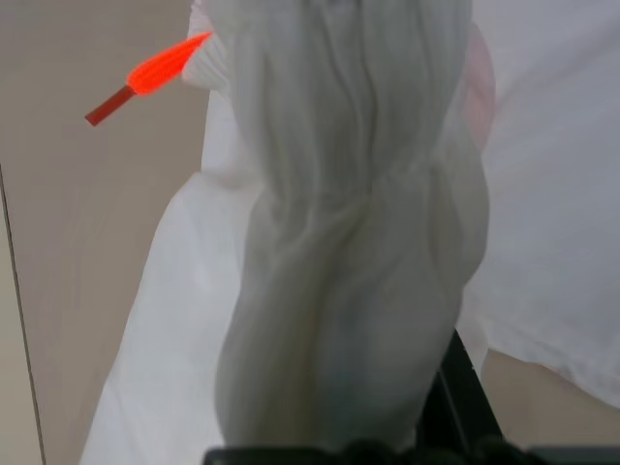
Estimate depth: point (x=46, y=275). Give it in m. 0.193 m.
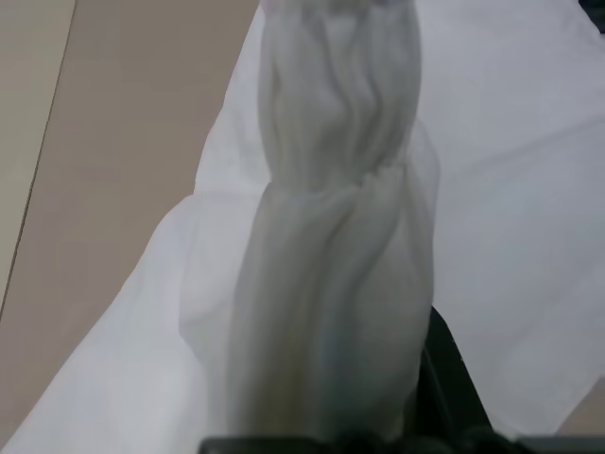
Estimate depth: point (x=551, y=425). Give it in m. 0.155 m.
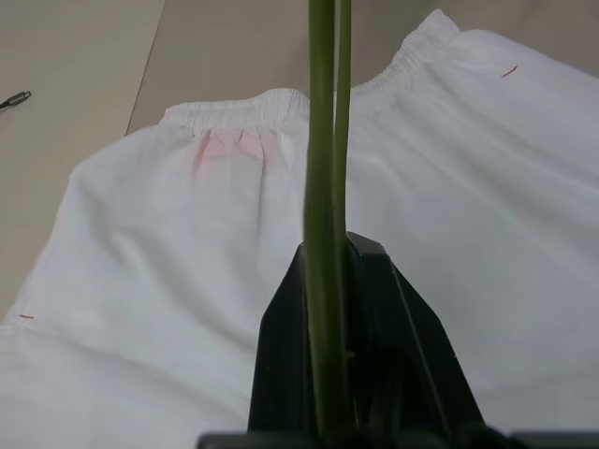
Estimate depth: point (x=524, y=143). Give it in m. 0.203 m.
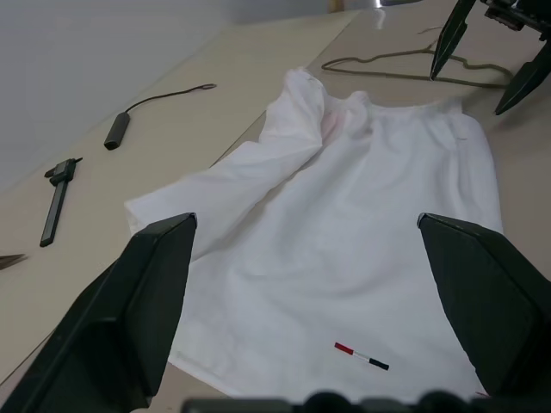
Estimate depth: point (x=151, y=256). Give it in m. 0.072 m.
